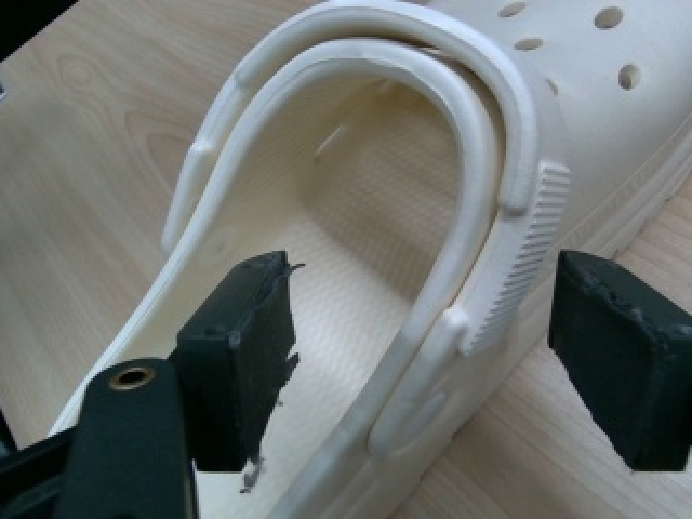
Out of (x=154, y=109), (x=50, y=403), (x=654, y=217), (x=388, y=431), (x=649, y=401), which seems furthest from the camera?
(x=154, y=109)

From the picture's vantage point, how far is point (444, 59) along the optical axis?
0.080m

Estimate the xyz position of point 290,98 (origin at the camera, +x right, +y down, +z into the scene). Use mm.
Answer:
(-13, -37, 110)

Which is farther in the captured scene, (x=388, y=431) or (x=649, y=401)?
(x=388, y=431)

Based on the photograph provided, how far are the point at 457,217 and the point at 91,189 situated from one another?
0.763 feet

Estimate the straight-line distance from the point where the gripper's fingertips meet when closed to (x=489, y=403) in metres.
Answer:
0.059

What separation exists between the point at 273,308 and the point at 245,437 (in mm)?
22

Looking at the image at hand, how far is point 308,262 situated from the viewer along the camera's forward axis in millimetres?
192

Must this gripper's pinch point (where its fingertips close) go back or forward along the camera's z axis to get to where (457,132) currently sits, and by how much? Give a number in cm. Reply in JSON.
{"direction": "back", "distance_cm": 3.3}

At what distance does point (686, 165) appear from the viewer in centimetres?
14.8

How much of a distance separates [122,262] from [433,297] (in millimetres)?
183

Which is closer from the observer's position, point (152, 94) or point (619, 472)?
point (619, 472)

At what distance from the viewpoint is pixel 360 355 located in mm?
167

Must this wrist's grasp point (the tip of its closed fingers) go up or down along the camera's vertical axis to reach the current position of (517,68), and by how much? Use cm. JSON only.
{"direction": "up", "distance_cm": 3.7}

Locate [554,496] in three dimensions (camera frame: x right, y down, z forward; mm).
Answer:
(60, 68, 129)

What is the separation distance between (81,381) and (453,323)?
0.587ft

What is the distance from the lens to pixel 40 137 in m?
0.290

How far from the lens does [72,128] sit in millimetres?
284

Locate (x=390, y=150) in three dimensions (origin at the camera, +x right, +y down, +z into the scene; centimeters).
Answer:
(2.0, -4.7, 20.4)

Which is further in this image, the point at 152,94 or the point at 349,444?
the point at 152,94

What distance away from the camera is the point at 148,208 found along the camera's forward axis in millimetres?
235

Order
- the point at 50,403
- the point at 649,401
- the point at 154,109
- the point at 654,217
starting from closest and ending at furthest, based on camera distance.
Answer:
the point at 649,401 → the point at 654,217 → the point at 50,403 → the point at 154,109

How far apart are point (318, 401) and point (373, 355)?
0.024 metres

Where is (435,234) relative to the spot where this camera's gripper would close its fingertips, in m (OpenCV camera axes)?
(0.017, -0.016, 0.067)

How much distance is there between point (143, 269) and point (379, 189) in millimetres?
112

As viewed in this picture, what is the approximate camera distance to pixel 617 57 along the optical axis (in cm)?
11.0

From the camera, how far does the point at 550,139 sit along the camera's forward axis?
0.247 feet
